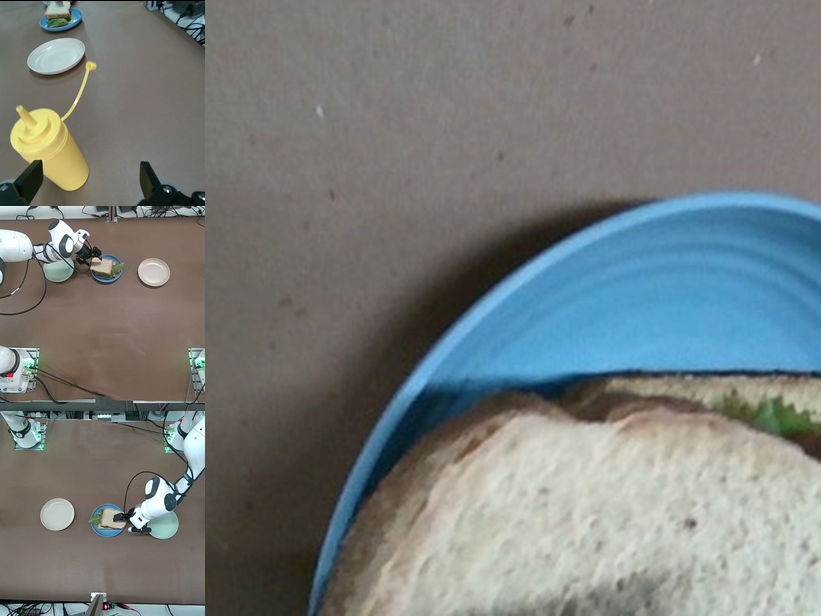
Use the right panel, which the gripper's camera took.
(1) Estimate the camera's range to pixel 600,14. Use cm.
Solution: 20.9 centimeters
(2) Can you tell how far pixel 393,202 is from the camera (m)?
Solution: 0.197 meters
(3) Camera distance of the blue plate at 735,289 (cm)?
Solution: 22.7 centimeters
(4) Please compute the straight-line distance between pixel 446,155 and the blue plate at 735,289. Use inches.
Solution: 3.3 inches
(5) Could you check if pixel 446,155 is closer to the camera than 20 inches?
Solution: Yes
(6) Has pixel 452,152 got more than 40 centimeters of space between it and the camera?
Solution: No
